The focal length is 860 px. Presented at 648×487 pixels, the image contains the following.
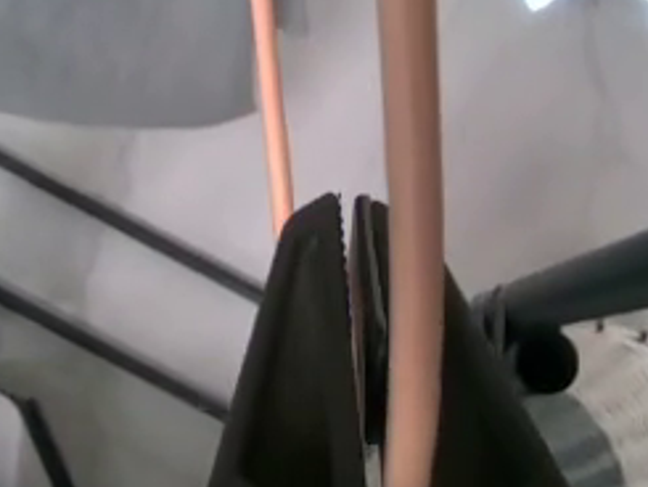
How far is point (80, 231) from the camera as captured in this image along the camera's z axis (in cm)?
102.8

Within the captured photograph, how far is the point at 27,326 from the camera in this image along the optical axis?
3.293 ft

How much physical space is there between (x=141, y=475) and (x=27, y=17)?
27.50 inches

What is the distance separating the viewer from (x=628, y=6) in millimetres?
1182

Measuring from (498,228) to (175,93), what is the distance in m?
0.619

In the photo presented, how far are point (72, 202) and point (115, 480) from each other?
33.8cm

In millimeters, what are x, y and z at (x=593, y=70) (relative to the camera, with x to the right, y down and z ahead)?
(360, -233, 1163)

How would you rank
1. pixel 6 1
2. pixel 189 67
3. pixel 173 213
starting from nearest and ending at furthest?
pixel 6 1, pixel 189 67, pixel 173 213

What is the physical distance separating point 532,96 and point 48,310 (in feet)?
2.229

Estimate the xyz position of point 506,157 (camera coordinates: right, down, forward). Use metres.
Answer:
(0.237, -0.113, 1.128)

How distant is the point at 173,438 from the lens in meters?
1.011

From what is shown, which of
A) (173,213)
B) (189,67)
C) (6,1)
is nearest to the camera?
(6,1)

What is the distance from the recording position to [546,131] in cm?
114.1

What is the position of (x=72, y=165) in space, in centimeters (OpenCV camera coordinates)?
(-31.2, -9.8, 104.6)

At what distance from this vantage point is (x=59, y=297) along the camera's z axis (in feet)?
3.326

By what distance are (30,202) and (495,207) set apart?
0.586 meters

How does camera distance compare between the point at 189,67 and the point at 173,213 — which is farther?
the point at 173,213

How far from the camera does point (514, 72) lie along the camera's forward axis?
1148 millimetres

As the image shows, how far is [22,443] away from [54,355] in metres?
0.271

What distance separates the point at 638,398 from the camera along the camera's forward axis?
69.2 centimetres

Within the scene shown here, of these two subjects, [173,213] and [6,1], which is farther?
[173,213]

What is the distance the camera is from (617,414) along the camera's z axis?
2.399 ft
